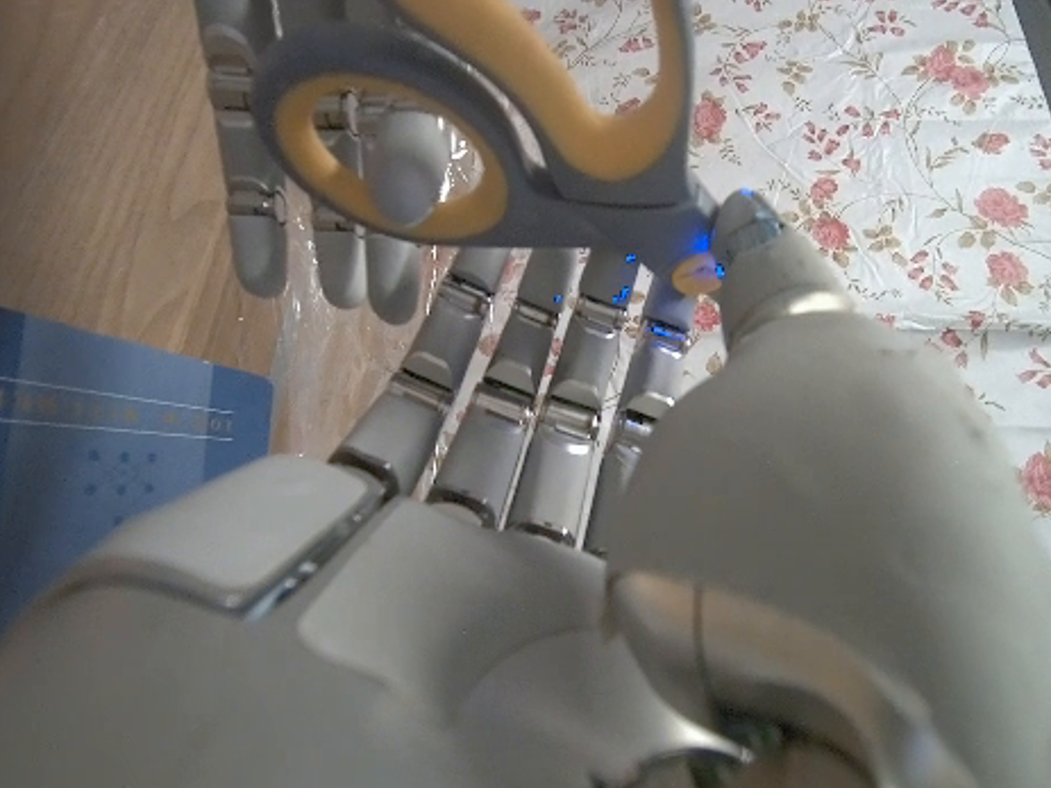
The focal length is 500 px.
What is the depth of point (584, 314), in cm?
13.3
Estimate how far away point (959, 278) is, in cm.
65.1
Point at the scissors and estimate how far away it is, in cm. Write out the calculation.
Pixel: (609, 194)
Endpoints: (266, 140), (686, 140)
Size in pixels = 686 - 266 = 420 px
Real size ≈ 7.9 cm
Distance = focal length × real size / size in pixels = 500 × 7.9 / 420 = 9.4 cm
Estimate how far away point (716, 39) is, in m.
0.809
